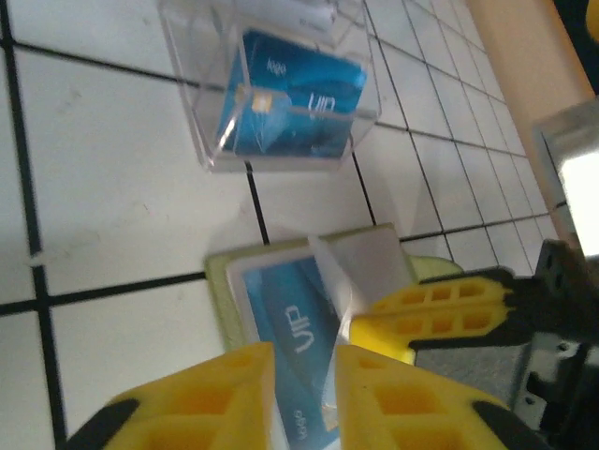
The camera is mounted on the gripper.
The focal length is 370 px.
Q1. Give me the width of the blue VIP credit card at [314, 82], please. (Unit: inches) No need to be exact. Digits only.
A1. 2

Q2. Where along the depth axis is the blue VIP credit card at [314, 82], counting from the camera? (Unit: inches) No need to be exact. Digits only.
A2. 8

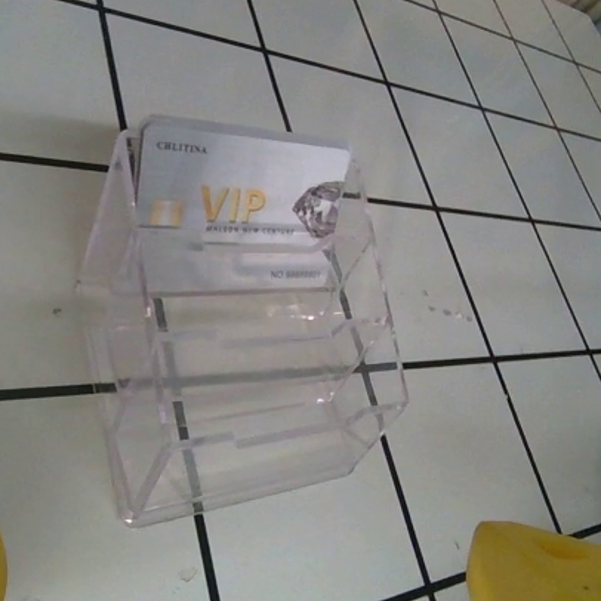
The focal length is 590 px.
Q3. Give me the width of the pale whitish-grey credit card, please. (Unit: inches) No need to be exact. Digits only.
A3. 2

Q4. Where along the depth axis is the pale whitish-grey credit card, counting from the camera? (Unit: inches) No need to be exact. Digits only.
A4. 8

